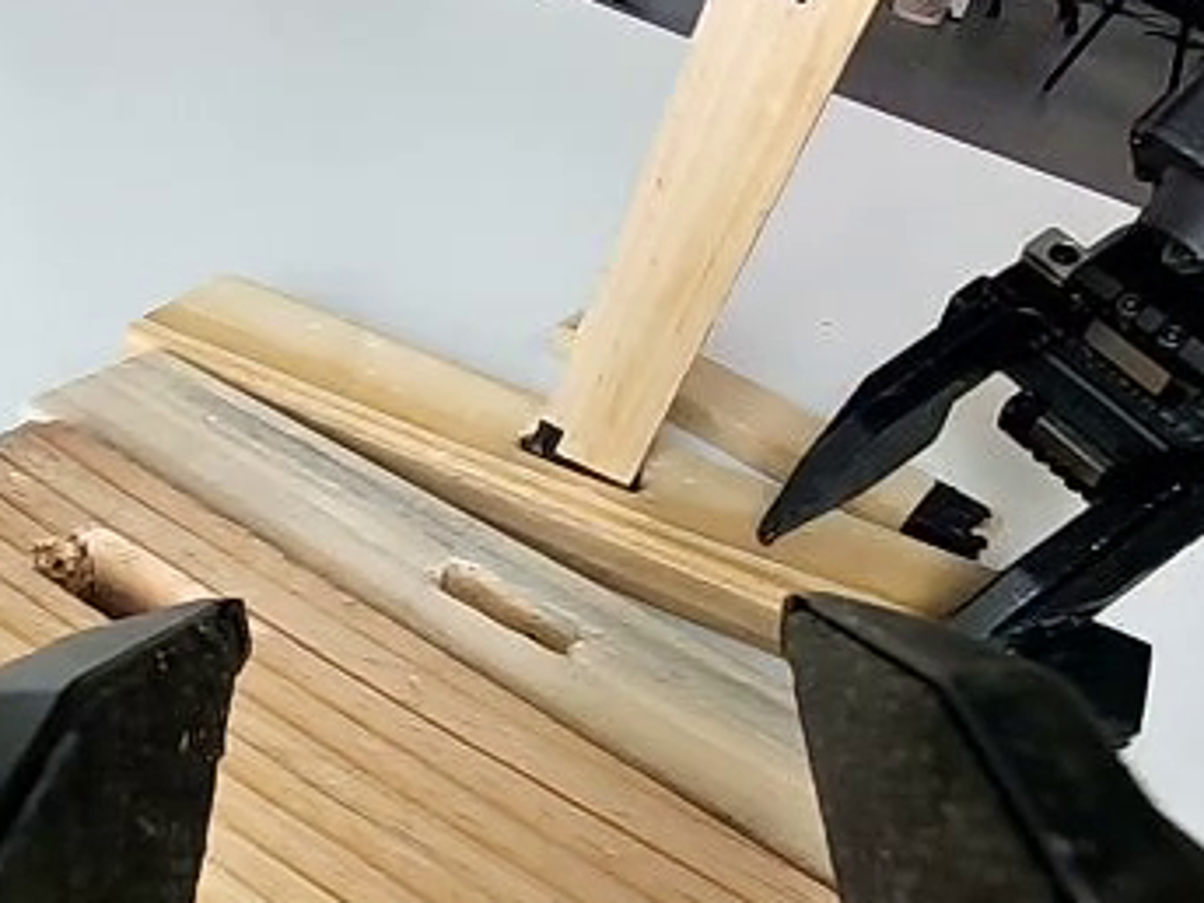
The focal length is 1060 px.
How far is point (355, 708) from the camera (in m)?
0.178
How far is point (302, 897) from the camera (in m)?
0.149
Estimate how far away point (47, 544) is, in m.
0.193
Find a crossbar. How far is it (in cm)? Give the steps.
Location: (719, 176)
Edges: (653, 145), (778, 202)
Size in the image = √((778 - 653)² + (202 - 145)²) = 137 px
Physical size ≈ 2.7 cm
Depth = focal length · physical size / size in the image = 1060 · 2.7 / 137 = 20.9 cm
